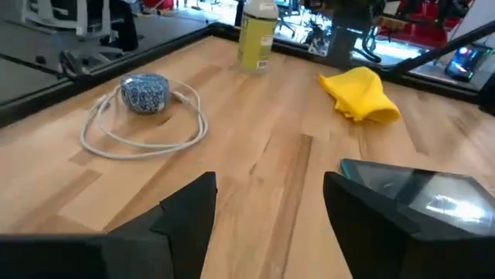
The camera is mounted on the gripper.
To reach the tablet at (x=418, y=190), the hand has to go right.
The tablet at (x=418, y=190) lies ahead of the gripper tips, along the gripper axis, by 7 inches.
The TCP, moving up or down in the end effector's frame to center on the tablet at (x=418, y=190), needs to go 4 inches down.
